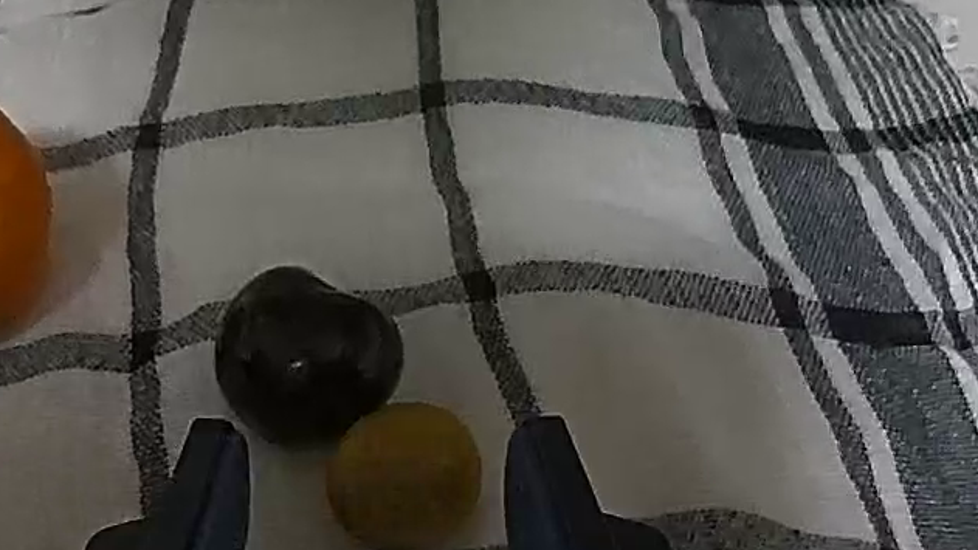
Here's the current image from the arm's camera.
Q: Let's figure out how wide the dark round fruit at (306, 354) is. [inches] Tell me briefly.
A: Just about 1.1 inches.
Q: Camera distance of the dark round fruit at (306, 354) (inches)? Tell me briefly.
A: Somewhere near 5.5 inches.
